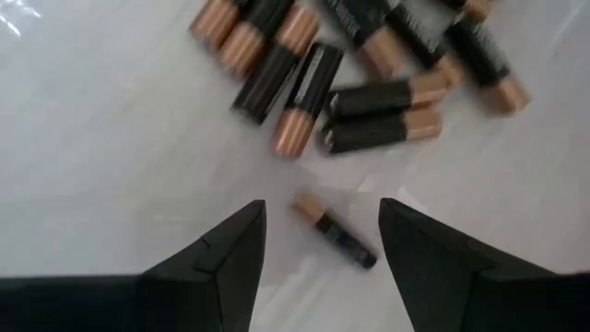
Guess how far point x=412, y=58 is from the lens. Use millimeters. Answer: Around 136 millimeters.
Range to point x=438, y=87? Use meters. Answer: The camera is 0.125 meters from point x=438, y=87.
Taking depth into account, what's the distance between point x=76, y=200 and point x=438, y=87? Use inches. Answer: I'd say 6.0 inches.
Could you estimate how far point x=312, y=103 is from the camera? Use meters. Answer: Somewhere near 0.116 meters.
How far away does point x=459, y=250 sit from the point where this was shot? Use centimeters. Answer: Roughly 6.7 centimeters from the viewpoint.
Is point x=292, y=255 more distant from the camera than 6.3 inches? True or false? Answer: false
